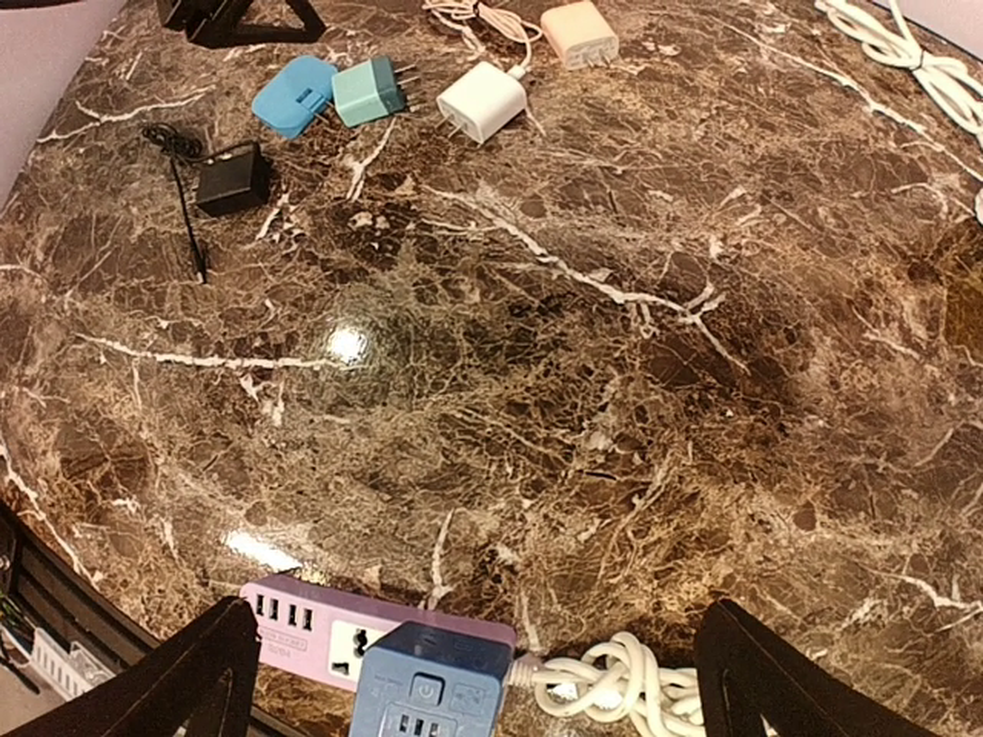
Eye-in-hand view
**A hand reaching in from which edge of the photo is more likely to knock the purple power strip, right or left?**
left

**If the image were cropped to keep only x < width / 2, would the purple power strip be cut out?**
no

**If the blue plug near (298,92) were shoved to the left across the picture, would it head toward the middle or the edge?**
the edge

